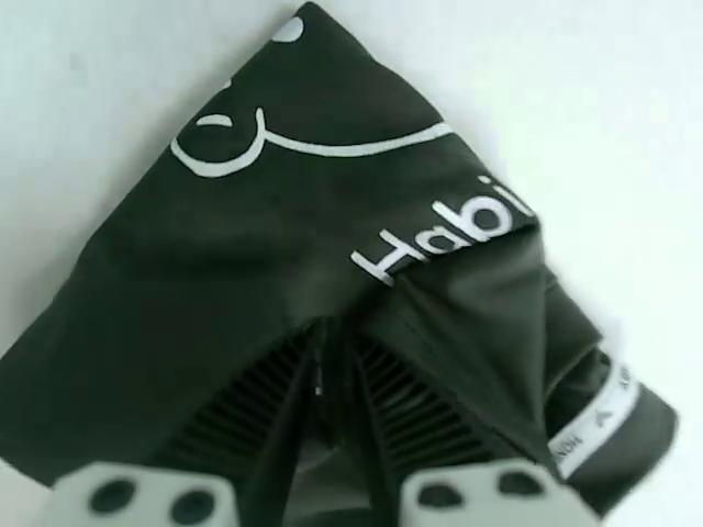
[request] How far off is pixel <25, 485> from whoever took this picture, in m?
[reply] 0.168 m
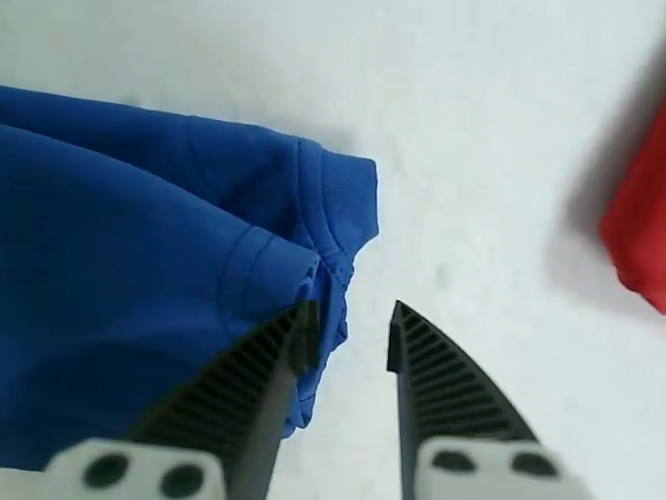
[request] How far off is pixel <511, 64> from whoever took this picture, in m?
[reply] 0.150 m
